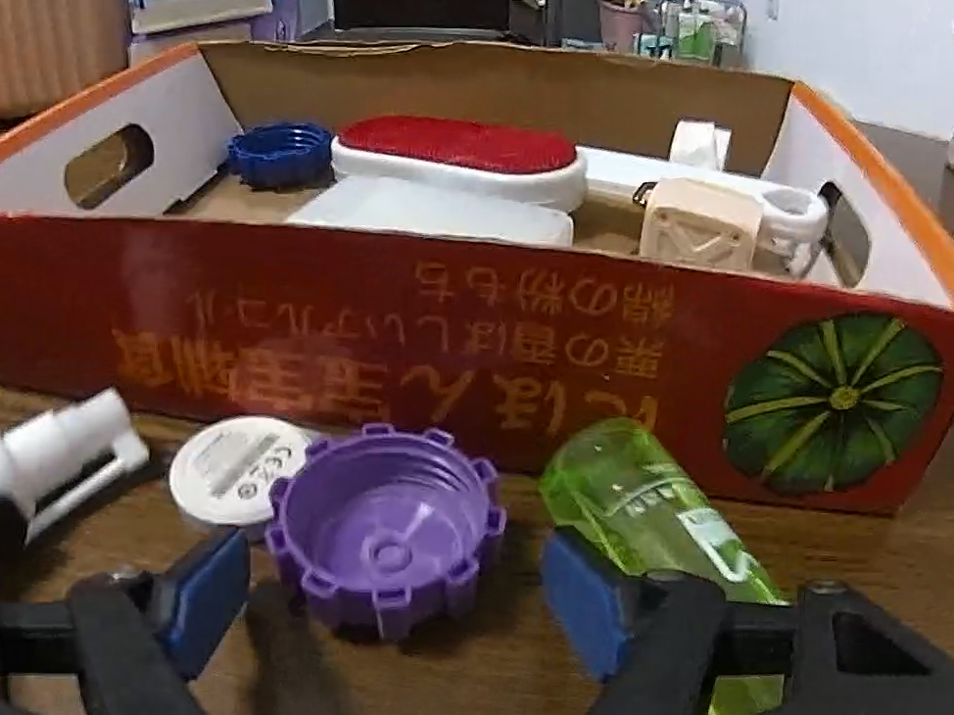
**What's the straight distance from the green bottle at <653, 519> over to the purple cap at <389, 544>? Use centimeters.**
5.9

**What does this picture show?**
A gripper with blue pads is positioned around a purple plastic cap on a wooden surface, with a white disc and a clear green container nearby and a box of assorted items behind them.

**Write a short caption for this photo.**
A robot gripper reaches toward small plastic items in front of an open cardboard box.

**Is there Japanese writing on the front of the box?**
Yes, the front of the box has Japanese writing on it, printed upside down.

**Ignore everything else; how wide is the purple cap at <389, 544>? Use centimeters.**
5.2

